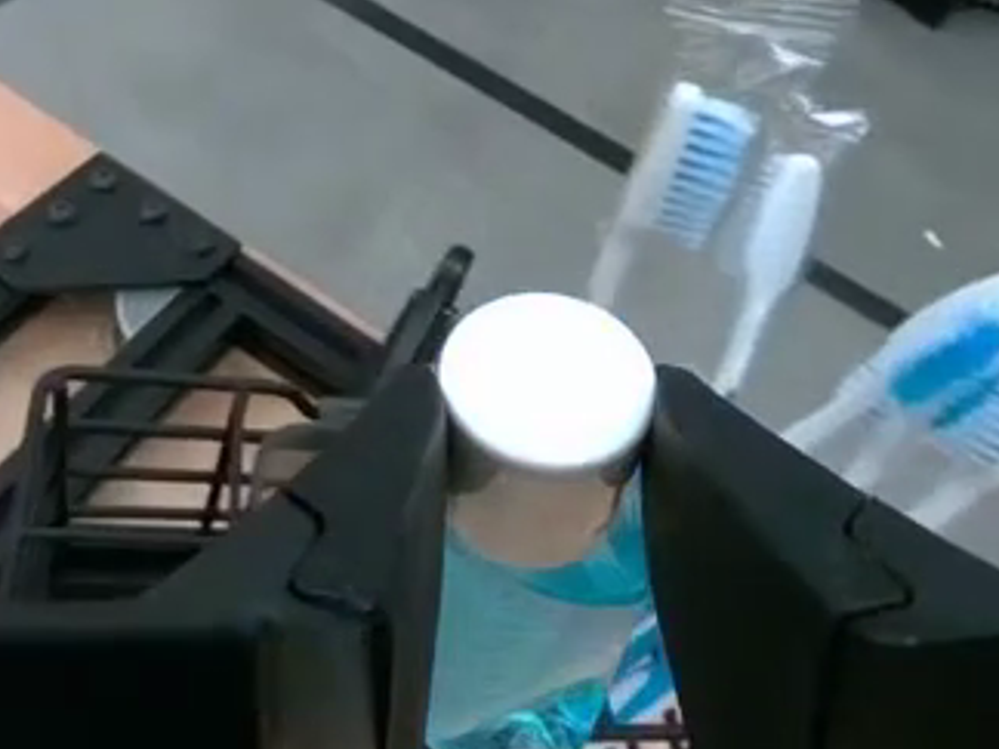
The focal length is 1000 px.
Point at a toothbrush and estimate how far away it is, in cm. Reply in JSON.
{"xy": [704, 130], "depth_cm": 17.1}
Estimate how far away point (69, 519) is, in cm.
27.4
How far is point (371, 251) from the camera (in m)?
1.486
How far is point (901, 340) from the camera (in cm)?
17.7
